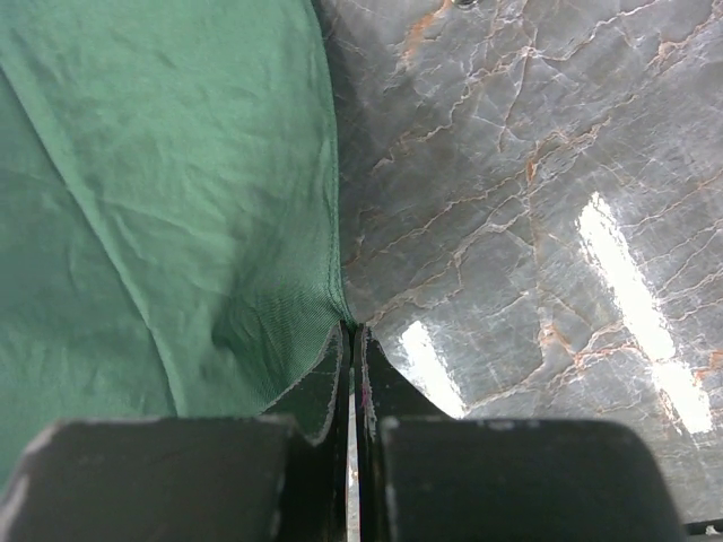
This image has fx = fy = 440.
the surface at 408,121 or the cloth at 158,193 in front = surface at 408,121
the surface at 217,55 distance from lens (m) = 0.22
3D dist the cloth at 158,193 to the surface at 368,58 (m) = 0.14
